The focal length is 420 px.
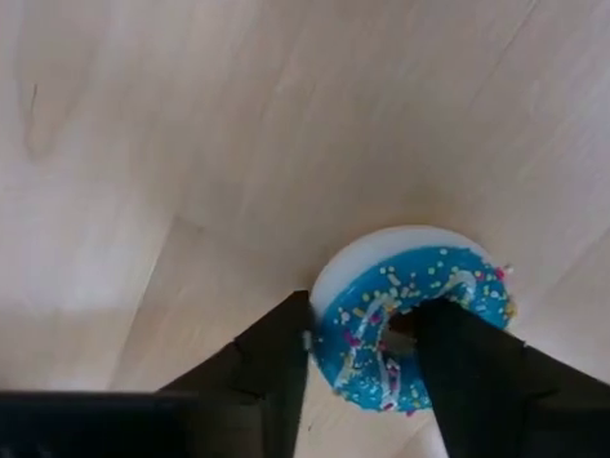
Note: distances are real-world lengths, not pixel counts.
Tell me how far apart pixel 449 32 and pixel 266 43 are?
0.120 ft

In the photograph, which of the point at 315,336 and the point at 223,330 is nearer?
the point at 315,336

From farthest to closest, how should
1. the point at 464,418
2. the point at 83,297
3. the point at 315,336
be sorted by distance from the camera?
the point at 83,297 > the point at 315,336 > the point at 464,418

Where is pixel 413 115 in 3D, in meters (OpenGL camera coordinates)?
(0.023, 0.024, -0.089)

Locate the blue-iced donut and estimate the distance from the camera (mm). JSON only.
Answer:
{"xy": [413, 334], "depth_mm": 96}

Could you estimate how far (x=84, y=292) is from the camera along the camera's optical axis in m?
0.116

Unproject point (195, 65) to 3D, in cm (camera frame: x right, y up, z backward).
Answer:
(-2.3, 3.4, -8.7)

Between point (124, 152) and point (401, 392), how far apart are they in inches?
3.31

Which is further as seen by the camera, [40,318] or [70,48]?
[40,318]

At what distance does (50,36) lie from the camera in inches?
3.40

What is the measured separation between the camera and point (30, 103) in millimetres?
94

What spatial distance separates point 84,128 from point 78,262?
0.123ft

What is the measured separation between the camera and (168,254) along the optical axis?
109 millimetres

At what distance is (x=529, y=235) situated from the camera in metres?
0.101

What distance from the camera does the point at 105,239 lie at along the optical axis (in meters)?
0.108

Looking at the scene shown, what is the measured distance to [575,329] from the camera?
113 mm

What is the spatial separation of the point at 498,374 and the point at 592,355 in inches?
3.02

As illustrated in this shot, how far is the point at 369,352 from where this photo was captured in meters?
0.088
